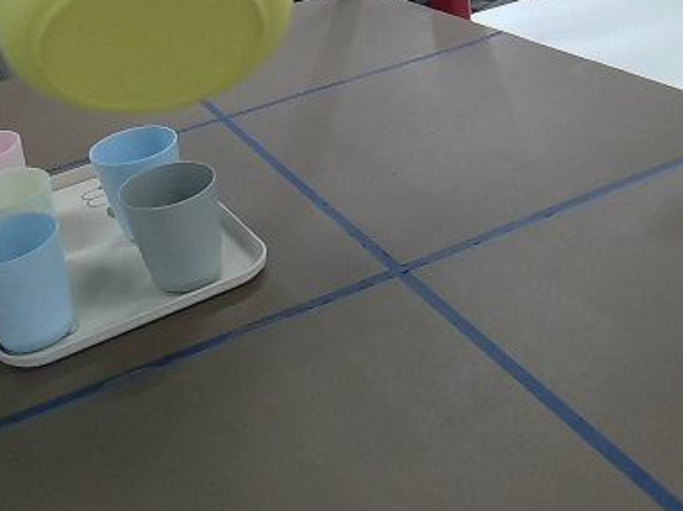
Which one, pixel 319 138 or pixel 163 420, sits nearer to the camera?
pixel 163 420

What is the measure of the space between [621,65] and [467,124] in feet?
1.512

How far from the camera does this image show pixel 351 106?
934mm

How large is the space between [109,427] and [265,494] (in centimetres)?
12.2

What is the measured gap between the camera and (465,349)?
1.810ft

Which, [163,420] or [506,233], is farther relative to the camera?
[506,233]

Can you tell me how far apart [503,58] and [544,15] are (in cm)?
49.5

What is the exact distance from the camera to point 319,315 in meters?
0.602

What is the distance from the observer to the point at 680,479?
0.446 metres

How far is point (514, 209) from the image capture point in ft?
2.279

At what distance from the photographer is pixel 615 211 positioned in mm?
673

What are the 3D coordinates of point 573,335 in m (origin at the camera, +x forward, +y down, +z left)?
(0.552, 0.051, -0.149)

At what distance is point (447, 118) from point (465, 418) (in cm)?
44.0

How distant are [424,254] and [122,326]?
9.32 inches

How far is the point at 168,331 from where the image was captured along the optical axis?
606 mm

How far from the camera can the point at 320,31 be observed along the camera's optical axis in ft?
3.918

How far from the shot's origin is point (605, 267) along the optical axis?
612mm

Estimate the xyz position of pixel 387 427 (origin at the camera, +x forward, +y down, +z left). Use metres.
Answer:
(0.500, 0.101, -0.026)

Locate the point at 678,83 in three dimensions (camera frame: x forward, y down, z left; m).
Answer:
(1.117, -0.230, -0.445)

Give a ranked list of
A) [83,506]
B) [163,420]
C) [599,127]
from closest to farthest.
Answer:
[83,506] → [163,420] → [599,127]

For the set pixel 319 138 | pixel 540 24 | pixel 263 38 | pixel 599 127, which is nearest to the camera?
pixel 263 38

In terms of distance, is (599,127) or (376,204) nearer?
(376,204)

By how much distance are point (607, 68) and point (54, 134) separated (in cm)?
64.9
